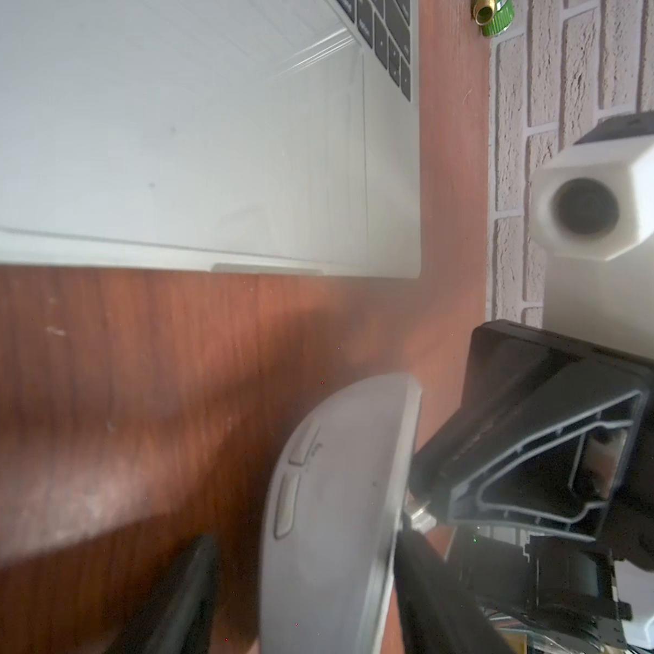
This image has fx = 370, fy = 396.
Input: Is the silver laptop seen at (203, 134) on the gripper's line, within 40 mm?
1. Yes
2. No
Output: 2
Input: After going 59 mm forward, am I still short of the silver laptop seen at (203, 134)?
1. No
2. Yes
Output: 1
